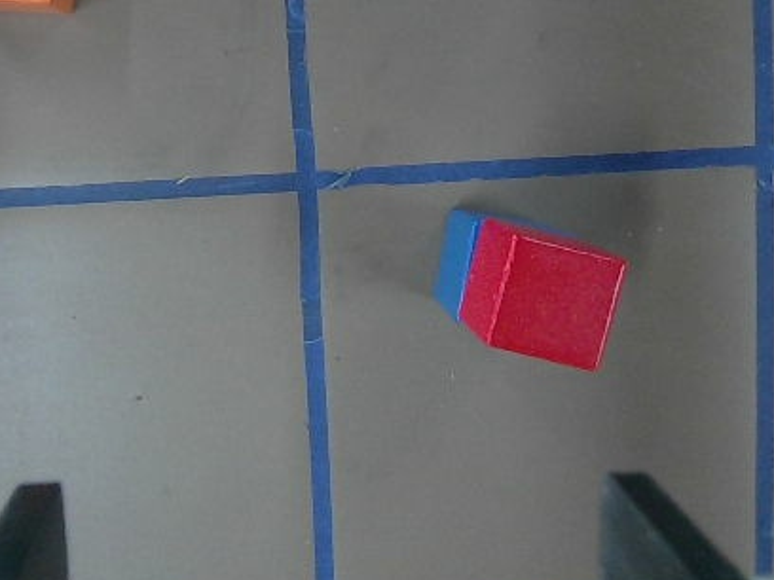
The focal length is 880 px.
Grasp planning: width of the red block at column 543, row 292? Give it in metres. Tell me briefly.
About 0.061 meters across.
